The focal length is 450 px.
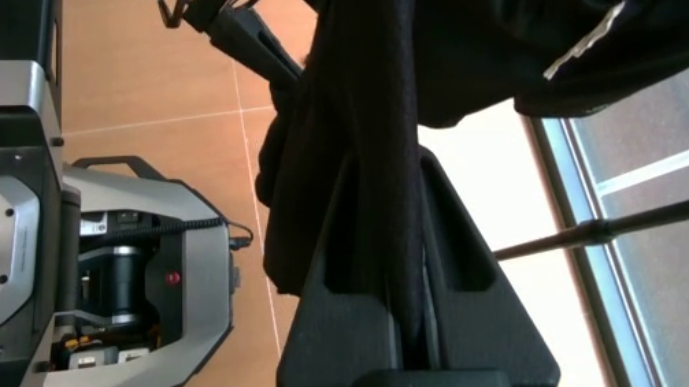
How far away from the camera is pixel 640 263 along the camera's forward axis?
1330mm

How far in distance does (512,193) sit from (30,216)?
1262 mm

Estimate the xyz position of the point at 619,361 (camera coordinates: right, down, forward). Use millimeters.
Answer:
(804, 492, 1279)

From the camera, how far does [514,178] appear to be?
4.552ft

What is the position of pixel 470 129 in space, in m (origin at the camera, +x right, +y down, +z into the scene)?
(0.408, -0.208, 1.410)

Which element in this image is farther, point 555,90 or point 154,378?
point 154,378

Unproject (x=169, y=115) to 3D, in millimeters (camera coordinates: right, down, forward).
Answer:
(-502, -225, 1266)

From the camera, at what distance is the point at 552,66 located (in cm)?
56.8

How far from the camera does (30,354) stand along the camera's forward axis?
1.333 feet

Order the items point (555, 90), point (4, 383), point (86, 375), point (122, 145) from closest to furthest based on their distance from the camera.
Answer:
1. point (4, 383)
2. point (555, 90)
3. point (86, 375)
4. point (122, 145)

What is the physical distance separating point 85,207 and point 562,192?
1.30 metres

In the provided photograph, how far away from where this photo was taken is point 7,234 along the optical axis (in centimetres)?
41.1

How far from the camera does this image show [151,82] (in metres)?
1.28

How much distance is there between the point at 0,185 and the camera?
0.42 meters

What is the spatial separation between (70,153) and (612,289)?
63.65 inches

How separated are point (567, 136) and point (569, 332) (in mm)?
604

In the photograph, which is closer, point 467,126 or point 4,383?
point 4,383

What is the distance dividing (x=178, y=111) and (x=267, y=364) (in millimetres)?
757

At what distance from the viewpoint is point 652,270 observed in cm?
132.4

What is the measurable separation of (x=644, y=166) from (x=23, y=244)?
146.0cm

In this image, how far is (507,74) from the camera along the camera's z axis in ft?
1.90

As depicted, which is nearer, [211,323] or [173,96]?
[211,323]

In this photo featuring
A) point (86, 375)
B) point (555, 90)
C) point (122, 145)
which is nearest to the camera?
point (555, 90)
